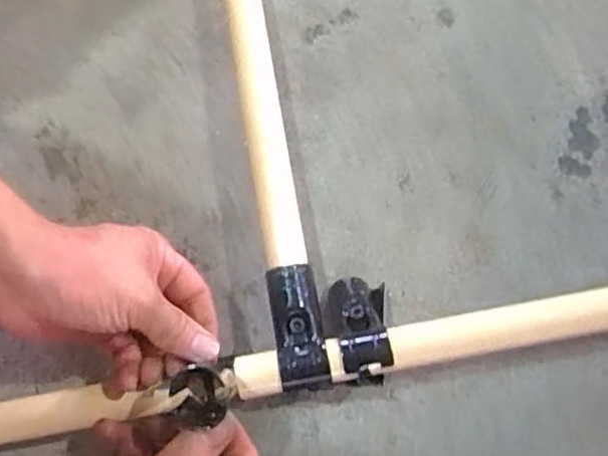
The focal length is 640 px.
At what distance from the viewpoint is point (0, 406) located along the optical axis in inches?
16.32

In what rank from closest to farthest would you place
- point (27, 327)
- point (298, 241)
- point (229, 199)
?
point (27, 327) < point (298, 241) < point (229, 199)

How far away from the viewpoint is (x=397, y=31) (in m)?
0.524

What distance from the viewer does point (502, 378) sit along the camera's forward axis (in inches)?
18.59

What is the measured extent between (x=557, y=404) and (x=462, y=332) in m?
0.115

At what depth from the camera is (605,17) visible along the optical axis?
0.535 meters

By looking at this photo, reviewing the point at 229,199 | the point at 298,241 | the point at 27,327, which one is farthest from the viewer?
the point at 229,199

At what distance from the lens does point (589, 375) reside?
18.70 inches

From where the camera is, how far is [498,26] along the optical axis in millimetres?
527

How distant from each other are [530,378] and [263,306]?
0.666 ft

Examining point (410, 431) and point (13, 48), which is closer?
point (410, 431)

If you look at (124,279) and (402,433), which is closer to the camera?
(124,279)

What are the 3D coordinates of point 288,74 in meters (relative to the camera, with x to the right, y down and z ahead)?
(-0.012, -0.121, 0.510)

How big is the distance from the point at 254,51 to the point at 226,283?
0.565ft

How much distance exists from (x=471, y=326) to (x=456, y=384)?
68 millimetres

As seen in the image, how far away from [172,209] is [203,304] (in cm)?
10.7

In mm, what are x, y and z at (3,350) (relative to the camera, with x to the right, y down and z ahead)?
(-216, 88, 462)

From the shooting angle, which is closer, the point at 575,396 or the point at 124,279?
the point at 124,279

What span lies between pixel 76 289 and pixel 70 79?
0.243m

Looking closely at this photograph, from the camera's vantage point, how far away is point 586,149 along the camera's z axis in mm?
512

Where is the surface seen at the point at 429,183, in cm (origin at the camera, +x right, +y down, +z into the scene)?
(9.8, -3.5, 50.0)

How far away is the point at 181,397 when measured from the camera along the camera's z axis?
40.8 centimetres

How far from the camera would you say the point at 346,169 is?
498 mm
